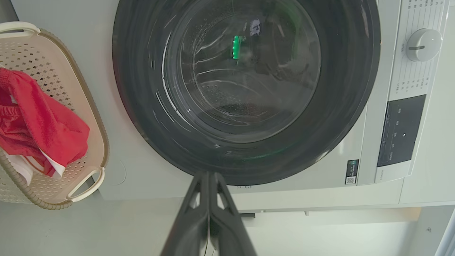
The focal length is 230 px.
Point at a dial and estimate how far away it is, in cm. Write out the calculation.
Pixel: (423, 45)
Endpoints: (423, 28), (423, 61)
Span in pixels = 61 - 28 = 33 px
True span ~ 5.6 cm
Depth = focal length * true span / span in pixels = 230 * 5.6 / 33 = 39.0 cm
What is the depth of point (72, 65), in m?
0.438
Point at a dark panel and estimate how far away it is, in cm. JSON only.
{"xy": [399, 130], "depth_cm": 46.7}
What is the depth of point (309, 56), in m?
0.447
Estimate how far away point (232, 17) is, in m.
0.452
